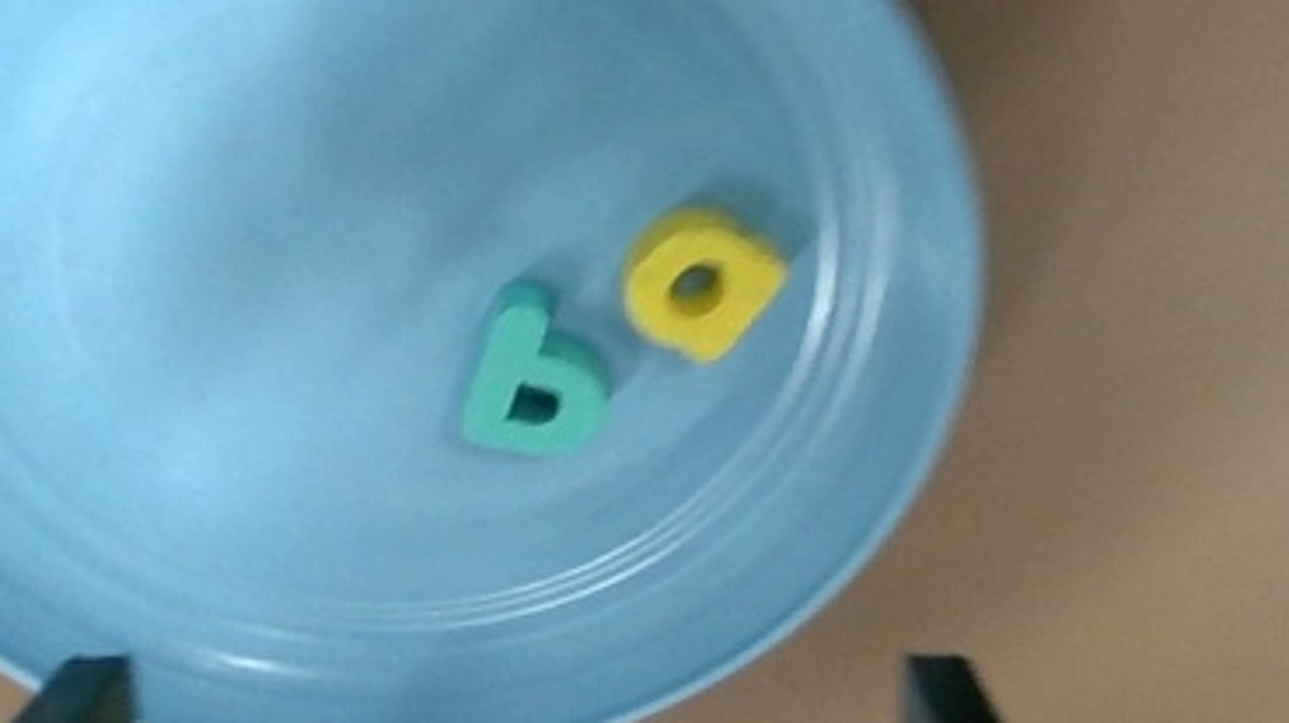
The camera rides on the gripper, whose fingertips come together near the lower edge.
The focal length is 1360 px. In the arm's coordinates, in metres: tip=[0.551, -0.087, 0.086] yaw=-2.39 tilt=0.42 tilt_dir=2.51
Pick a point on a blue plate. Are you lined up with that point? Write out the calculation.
Blue plate: pixel (5, 235)
Where the gripper would land: (507, 317)
Offset right in the image ≈ -0.082 m
Offset up in the image ≈ 0.019 m
Image right, in the arm's axes = (cos(yaw), sin(yaw)) = (cos(-2.39), sin(-2.39)) = (-0.731, -0.683)
Image up, in the arm's axes = (-sin(yaw), cos(yaw)) = (0.683, -0.731)
Move = offset right × image right + offset up × image up = -0.082 × (-0.731, -0.683) + 0.019 × (0.683, -0.731) = (0.073, 0.042) m
Target = tip + move = (0.551, -0.087) + (0.073, 0.042) = (0.624, -0.045) m
Distance to move = √(0.073² + 0.042²) = 0.084 m
Lined up (within 0.02 m)? 0.084 ≥ 0.02, so no
